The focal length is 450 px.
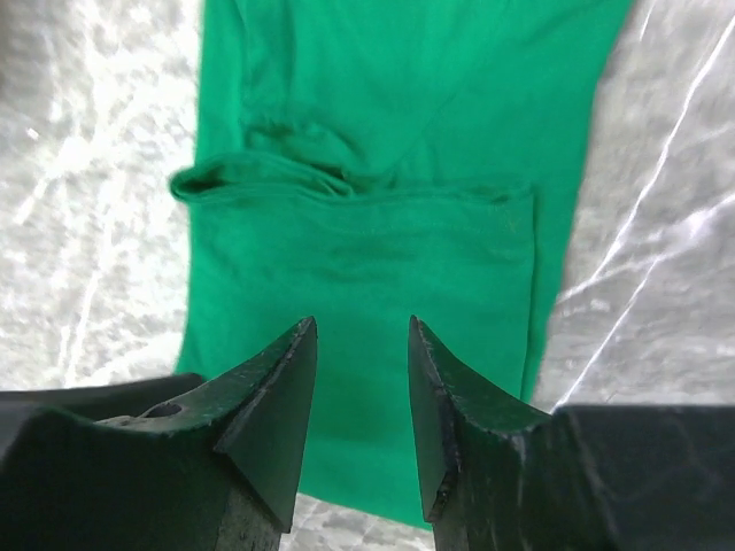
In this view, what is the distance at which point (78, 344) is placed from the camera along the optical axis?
1.080 ft

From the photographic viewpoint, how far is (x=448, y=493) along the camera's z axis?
2.53 inches

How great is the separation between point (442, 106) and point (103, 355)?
0.288 meters

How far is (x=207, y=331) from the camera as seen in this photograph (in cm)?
27.9

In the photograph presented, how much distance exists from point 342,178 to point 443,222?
0.194 ft

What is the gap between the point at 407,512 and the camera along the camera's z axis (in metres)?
0.262

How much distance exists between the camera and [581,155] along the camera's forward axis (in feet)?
0.688

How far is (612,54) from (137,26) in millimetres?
269

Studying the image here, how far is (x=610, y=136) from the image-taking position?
0.210m

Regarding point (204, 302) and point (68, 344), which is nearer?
point (204, 302)

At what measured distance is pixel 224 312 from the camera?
0.900 ft

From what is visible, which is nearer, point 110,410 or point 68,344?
point 110,410

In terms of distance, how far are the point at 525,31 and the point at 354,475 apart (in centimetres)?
25.4

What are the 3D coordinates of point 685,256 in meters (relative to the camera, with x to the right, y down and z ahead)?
(0.144, -0.008, 0.208)

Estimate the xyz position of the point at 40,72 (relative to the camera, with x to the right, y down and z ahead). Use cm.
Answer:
(-22.6, -13.5, 30.1)

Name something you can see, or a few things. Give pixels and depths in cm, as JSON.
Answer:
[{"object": "green t-shirt", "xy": [389, 195], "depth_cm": 23.7}]

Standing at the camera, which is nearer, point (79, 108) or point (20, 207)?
point (79, 108)

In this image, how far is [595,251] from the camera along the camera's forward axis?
21.9 cm
